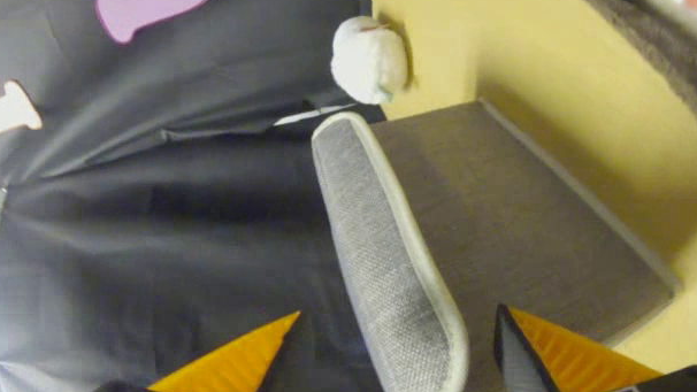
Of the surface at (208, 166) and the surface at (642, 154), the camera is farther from the surface at (208, 166).
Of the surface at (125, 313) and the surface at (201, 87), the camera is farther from the surface at (201, 87).
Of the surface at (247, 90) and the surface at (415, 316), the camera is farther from the surface at (247, 90).
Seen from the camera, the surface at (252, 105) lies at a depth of 94.8 cm.
